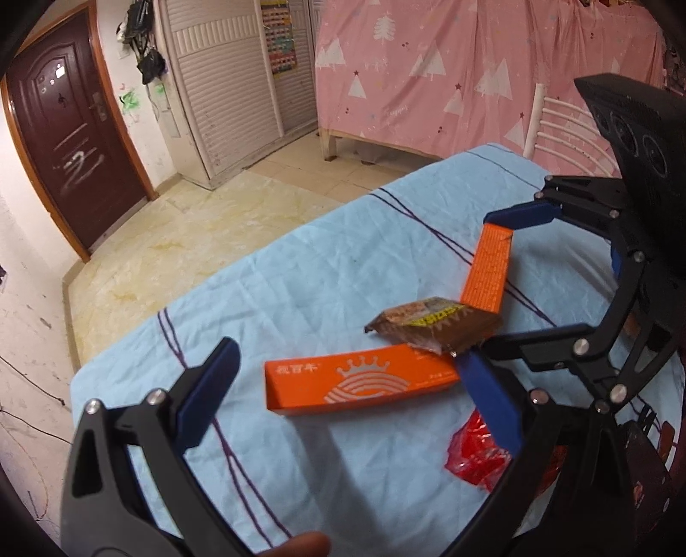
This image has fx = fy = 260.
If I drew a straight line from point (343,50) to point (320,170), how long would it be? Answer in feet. 2.8 ft
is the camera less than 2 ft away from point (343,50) No
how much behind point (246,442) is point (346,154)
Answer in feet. 5.7 ft
